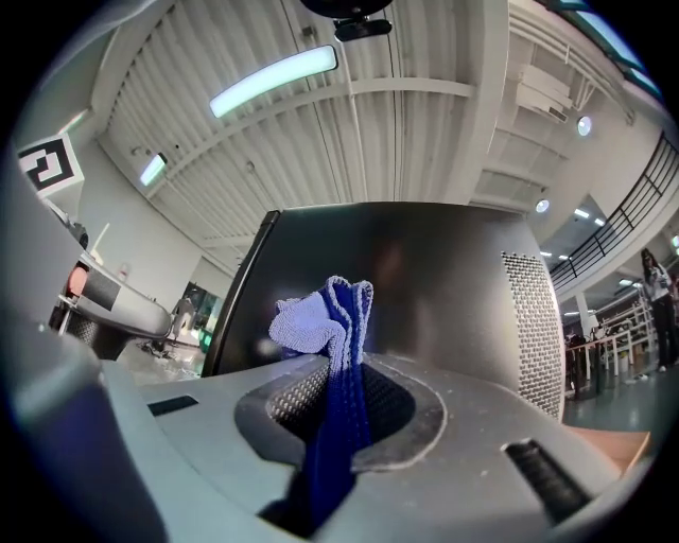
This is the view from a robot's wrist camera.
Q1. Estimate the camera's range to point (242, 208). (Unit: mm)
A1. Approximately 2536 millimeters.

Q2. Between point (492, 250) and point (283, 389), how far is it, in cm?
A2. I'd say 20 centimeters.

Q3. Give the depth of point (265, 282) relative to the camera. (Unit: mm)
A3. I'd say 157 millimeters.

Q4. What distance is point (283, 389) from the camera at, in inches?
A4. Roughly 2 inches.

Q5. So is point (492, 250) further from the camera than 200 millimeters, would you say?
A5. no

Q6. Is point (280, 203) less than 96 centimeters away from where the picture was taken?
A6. no

